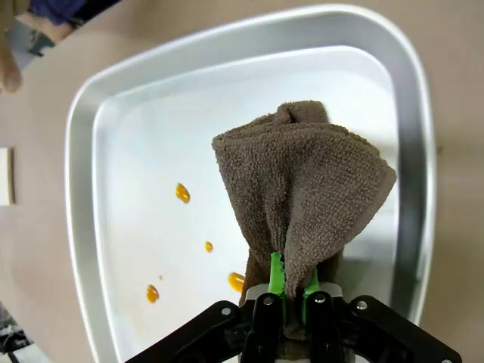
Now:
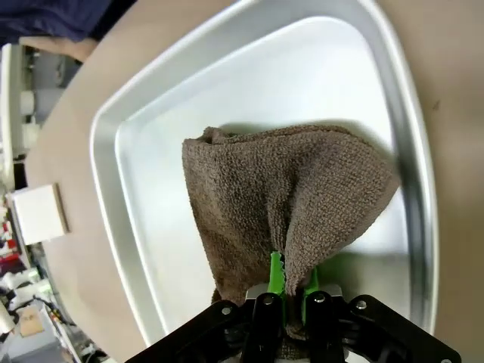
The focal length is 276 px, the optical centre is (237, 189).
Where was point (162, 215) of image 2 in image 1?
[133, 203]
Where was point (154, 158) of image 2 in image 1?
[139, 141]
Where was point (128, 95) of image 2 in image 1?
[129, 69]
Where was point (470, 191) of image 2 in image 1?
[452, 226]
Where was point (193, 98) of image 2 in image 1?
[202, 90]
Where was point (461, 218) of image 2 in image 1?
[442, 248]
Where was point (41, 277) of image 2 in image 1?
out of view
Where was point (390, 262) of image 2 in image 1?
[373, 280]
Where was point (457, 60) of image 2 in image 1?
[463, 116]
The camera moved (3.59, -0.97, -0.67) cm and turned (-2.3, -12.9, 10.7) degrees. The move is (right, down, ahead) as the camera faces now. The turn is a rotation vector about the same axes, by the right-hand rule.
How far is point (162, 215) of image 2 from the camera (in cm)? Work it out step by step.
Match in image 1: (133, 203)
Lens distortion: too large to triangulate
Estimated depth ≈ 24.9 cm
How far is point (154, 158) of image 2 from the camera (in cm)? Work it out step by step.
Match in image 1: (139, 141)
Lens distortion: too large to triangulate
Estimated depth ≈ 23.9 cm
